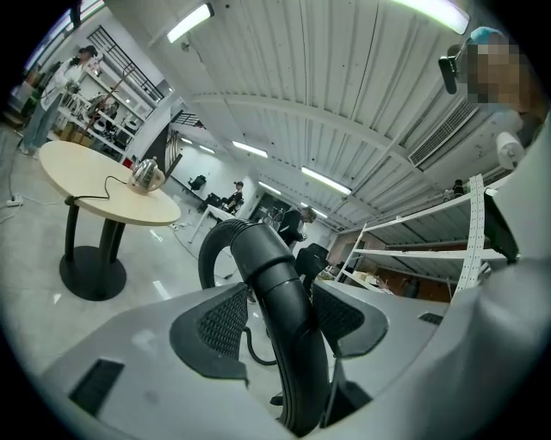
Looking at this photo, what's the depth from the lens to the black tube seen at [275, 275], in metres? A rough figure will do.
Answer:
0.10 metres
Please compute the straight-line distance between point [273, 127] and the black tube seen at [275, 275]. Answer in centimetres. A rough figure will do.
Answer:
325 centimetres
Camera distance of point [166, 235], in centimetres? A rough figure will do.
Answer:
171 centimetres
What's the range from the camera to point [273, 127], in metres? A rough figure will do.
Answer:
2.55 metres
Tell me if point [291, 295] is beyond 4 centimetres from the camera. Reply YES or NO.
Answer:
YES
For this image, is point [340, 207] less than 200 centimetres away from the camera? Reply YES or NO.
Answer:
NO
